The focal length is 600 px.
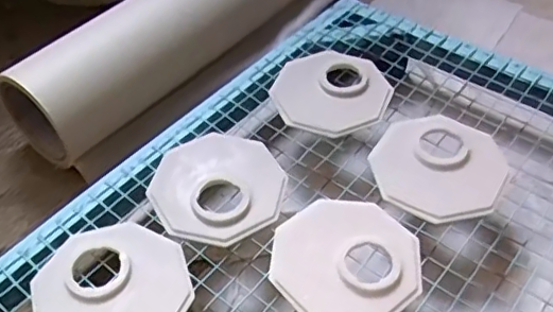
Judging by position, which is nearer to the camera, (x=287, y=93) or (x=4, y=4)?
(x=287, y=93)

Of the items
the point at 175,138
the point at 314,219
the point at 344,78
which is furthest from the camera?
the point at 344,78

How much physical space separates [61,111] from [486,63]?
1.258ft

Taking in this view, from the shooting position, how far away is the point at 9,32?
70.8 cm

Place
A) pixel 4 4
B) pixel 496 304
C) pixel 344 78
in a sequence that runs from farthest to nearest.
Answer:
pixel 4 4, pixel 344 78, pixel 496 304

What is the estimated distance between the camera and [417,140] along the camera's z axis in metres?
0.489

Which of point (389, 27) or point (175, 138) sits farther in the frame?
point (389, 27)

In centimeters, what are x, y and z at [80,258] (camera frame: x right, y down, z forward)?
(-13.5, 7.0, 41.5)

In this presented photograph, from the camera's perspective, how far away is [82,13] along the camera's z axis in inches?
29.02

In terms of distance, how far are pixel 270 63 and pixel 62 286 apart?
0.914 feet

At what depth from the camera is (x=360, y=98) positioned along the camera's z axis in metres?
0.528

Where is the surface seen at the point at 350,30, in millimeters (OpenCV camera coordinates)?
(74, -125, 603)

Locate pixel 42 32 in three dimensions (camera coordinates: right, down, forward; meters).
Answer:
(-0.277, -0.147, 0.715)

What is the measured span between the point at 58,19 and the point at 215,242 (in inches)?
17.01

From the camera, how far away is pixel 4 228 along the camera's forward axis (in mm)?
518

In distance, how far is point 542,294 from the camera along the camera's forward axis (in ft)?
1.323

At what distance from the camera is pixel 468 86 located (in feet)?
1.829

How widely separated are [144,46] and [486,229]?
35.1cm

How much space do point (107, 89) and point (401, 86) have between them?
0.266 meters

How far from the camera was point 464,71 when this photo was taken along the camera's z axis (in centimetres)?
56.4

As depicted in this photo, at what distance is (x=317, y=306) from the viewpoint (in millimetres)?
397

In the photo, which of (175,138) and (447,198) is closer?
(447,198)

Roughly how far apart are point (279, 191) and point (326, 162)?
0.053m
